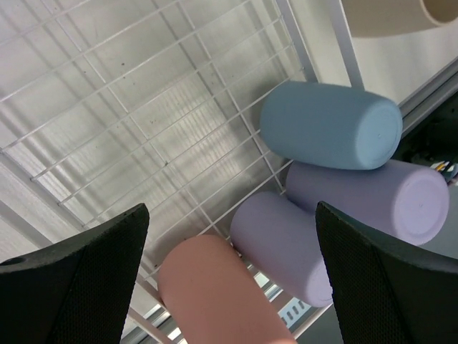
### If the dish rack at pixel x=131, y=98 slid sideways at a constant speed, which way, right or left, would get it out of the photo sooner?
Left

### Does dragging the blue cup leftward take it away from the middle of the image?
No

